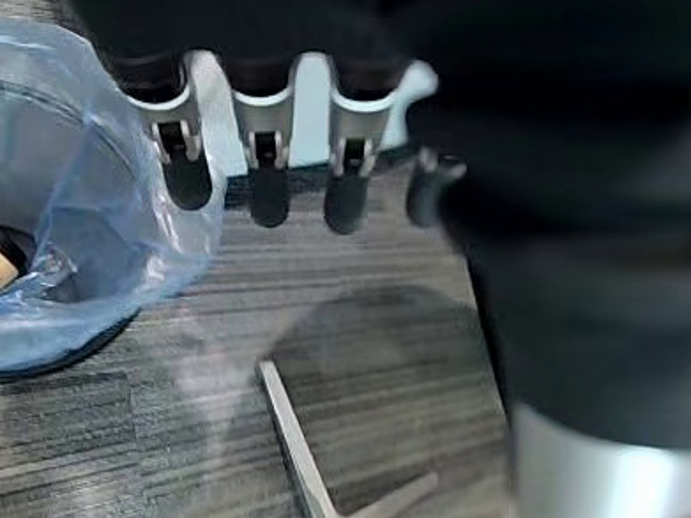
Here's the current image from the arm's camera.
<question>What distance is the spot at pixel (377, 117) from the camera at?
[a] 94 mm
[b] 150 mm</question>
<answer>[b] 150 mm</answer>
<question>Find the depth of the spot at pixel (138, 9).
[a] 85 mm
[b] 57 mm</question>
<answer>[a] 85 mm</answer>
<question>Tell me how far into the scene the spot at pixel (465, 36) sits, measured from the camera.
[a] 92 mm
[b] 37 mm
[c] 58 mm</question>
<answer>[c] 58 mm</answer>
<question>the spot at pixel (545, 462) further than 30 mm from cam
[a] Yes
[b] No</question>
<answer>[a] Yes</answer>
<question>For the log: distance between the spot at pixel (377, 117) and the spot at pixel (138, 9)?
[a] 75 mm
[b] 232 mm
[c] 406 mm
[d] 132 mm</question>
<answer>[a] 75 mm</answer>
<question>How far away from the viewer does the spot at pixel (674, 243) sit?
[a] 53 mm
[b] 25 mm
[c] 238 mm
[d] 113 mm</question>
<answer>[a] 53 mm</answer>
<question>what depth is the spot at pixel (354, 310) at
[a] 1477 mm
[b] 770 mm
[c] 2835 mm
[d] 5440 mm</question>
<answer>[b] 770 mm</answer>
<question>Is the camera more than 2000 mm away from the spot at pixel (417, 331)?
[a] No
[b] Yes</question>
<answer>[a] No</answer>
